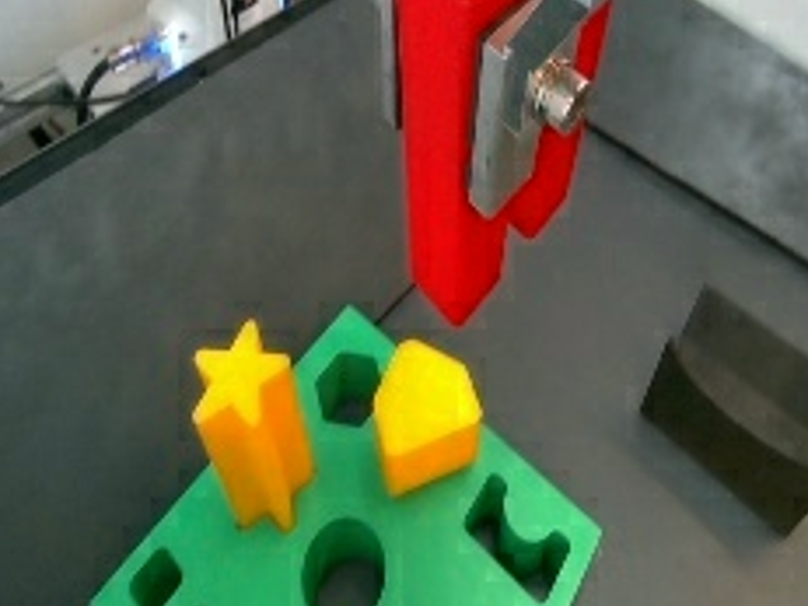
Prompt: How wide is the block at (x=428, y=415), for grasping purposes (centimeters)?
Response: 6.6 cm

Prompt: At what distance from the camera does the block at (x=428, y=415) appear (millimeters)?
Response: 344 mm

